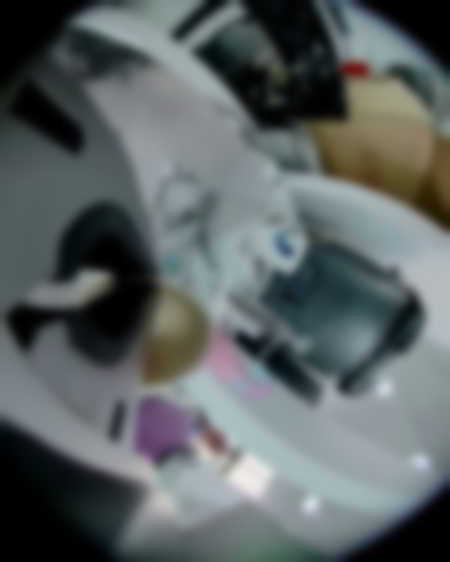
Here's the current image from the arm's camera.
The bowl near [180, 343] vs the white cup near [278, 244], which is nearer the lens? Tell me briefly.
The bowl sits closer.
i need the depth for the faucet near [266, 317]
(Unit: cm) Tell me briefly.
I'd say 23.8 cm.
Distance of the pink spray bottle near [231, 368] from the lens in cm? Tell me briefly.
Estimated at 25.9 cm.
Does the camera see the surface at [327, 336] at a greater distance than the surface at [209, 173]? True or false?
True
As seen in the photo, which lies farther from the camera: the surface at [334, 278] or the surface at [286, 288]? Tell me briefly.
The surface at [286, 288].
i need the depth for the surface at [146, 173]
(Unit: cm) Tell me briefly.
That's 17.4 cm.
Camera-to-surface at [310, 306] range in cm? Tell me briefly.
45.1 cm.
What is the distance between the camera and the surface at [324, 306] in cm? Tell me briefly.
Roughly 41.7 cm from the viewpoint.
